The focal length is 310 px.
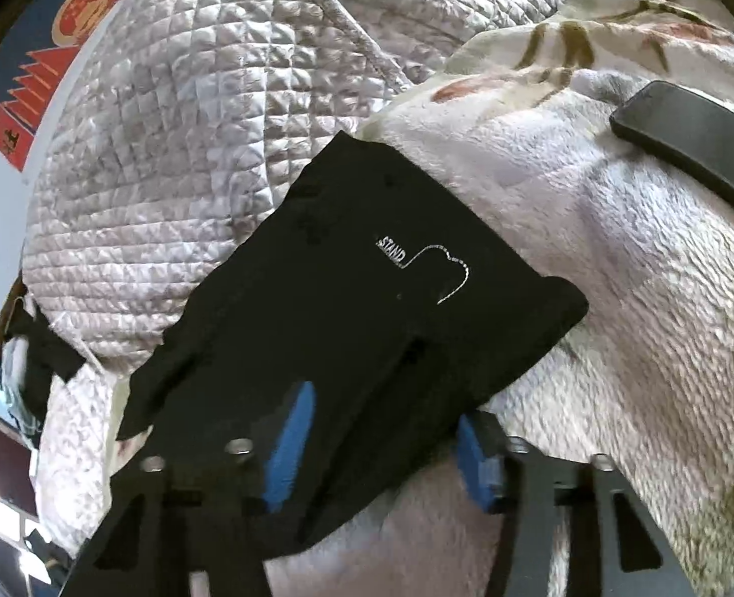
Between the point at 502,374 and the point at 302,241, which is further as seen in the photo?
the point at 302,241

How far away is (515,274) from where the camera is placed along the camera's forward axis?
0.120 metres

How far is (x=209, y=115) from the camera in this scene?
30.4 centimetres

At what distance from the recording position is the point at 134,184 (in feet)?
1.166

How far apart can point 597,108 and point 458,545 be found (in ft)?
0.785

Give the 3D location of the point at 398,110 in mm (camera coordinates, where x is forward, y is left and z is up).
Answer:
(271, -31, 193)

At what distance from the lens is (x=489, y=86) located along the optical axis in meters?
0.213

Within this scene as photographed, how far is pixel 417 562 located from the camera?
0.262ft

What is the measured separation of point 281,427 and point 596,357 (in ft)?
0.358

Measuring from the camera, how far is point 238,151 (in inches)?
13.44

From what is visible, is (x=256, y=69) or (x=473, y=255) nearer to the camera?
(x=473, y=255)

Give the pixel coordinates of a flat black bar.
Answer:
[703,143]

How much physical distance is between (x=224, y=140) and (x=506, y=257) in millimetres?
370

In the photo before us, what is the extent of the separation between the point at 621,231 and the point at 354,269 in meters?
0.146

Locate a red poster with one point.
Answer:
[33, 83]

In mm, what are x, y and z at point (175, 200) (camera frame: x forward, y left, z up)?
(381, 288, 148)

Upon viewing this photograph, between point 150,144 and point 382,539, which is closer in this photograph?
point 382,539

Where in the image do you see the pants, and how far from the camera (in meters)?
(378, 293), 0.161 meters

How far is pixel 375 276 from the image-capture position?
0.558 feet

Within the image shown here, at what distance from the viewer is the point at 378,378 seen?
0.419ft
